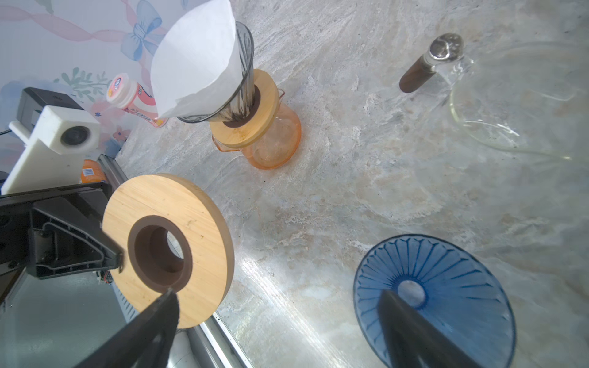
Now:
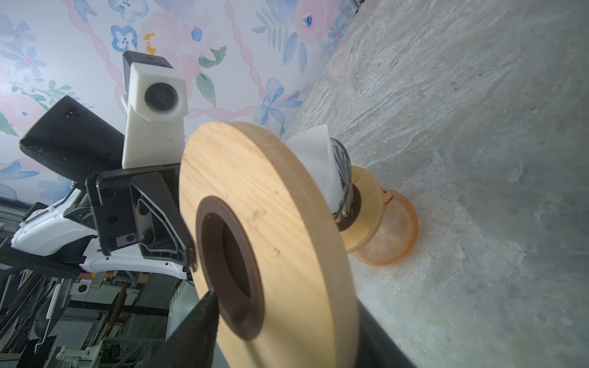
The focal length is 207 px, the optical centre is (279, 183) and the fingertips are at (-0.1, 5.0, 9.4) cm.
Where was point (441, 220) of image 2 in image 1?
[315, 124]
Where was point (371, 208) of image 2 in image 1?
[268, 99]
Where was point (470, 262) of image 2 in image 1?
[333, 146]
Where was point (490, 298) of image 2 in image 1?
[344, 164]
